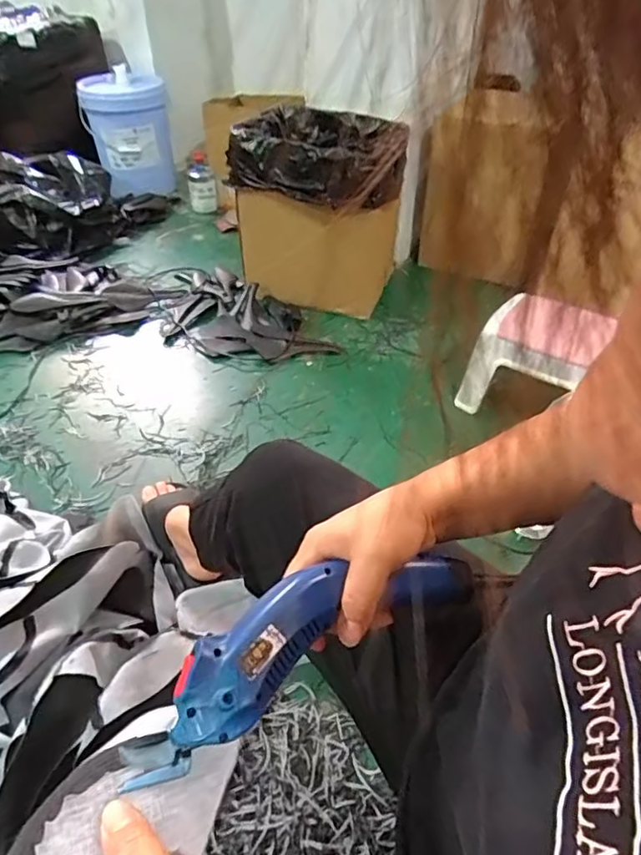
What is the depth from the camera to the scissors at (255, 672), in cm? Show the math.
Edge pixels: (120, 786), (464, 563)
Actual span across the view: about 25.1 cm
Span in pixels = sqrt((464 - 120)^2 + (786 - 563)^2) = 410 px
Focal length: about 550 px
Depth = focal length * actual span / span in pixels = 550 * 25.1 / 410 = 33.7 cm
